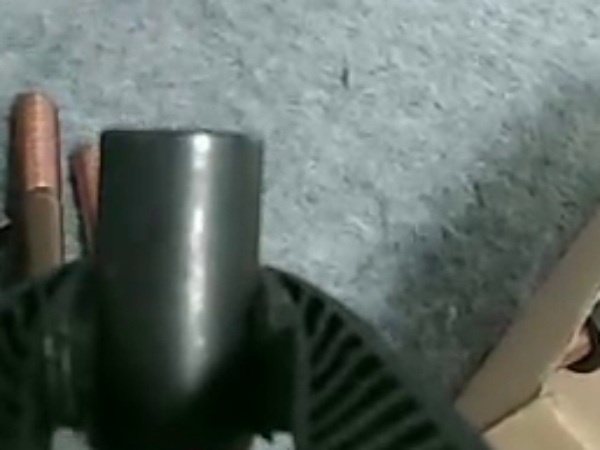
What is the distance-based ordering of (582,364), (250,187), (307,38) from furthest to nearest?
(307,38) → (582,364) → (250,187)

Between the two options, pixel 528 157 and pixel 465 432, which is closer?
pixel 465 432

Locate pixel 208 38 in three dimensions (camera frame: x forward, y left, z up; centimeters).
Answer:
(26.5, 2.3, 4.8)

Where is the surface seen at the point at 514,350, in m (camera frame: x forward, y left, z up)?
(0.230, -0.045, -0.026)

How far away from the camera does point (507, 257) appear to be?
0.273m

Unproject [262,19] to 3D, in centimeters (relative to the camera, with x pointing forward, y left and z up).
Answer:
(27.8, 1.0, 5.5)

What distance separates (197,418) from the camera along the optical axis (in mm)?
119

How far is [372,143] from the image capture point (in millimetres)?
272

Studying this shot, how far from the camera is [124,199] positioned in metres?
0.121

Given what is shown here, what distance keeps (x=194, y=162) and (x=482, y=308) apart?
152 millimetres

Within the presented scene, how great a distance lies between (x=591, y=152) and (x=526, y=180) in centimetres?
3.2

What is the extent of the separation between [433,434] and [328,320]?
23 mm

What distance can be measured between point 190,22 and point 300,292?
156 mm

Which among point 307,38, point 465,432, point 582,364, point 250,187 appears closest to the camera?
point 465,432

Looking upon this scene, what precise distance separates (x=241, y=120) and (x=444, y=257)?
0.196 ft

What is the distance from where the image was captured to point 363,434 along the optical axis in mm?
100

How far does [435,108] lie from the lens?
11.46 inches

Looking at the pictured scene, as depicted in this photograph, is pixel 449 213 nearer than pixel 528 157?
Yes

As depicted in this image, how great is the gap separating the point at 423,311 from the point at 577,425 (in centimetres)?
6.9

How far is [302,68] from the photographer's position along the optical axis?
27.5cm

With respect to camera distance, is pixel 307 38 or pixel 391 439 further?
pixel 307 38

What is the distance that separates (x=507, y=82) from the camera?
0.313m

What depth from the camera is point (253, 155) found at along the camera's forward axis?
128mm
